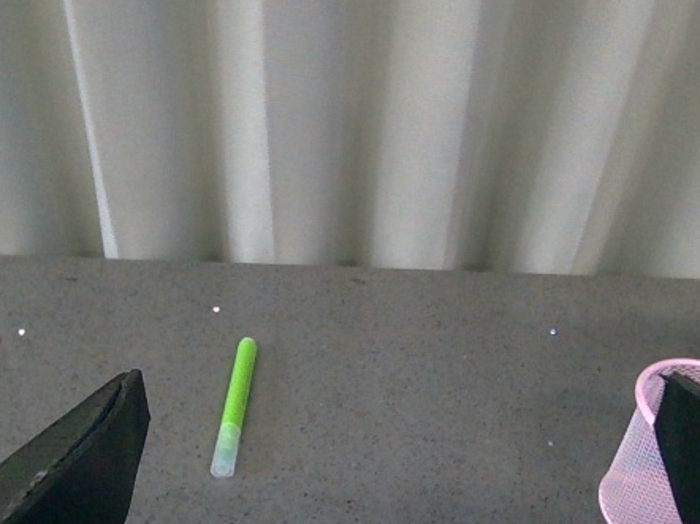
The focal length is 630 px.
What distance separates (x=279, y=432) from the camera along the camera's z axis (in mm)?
456

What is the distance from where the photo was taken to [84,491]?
79mm

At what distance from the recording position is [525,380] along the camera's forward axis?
0.521 meters

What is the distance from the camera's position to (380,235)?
0.651 metres

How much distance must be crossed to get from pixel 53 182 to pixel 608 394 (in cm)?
55.0

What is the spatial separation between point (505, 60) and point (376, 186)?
0.165m

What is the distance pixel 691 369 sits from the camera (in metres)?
0.402

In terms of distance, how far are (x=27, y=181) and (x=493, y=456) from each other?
49.6 centimetres

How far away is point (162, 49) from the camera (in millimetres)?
542

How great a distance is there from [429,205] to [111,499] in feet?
1.794

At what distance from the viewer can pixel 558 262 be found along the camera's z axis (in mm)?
661

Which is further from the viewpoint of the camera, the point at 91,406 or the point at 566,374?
the point at 566,374

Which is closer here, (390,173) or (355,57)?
(355,57)

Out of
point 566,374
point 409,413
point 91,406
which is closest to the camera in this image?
point 91,406

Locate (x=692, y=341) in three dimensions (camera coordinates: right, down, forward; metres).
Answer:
(0.315, 0.073, 0.583)

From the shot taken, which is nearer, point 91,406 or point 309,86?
point 91,406

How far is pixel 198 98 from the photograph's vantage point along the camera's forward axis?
57.6cm

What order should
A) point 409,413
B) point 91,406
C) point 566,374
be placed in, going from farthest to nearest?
point 566,374 > point 409,413 > point 91,406

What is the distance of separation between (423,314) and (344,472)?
0.203m

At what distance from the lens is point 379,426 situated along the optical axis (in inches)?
18.39

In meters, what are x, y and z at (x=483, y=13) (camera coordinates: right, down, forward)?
(0.109, -0.203, 0.517)

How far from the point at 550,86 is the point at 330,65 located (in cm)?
20.1

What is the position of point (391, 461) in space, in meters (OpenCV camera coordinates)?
(0.029, 0.139, 0.440)
